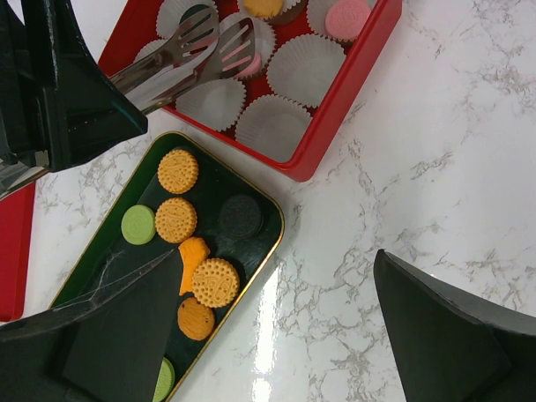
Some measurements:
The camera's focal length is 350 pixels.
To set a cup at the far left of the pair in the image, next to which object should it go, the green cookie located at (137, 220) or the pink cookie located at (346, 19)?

The green cookie.

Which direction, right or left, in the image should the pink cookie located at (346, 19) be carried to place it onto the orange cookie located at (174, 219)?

Left.

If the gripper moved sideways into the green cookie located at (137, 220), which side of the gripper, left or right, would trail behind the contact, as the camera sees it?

Right.

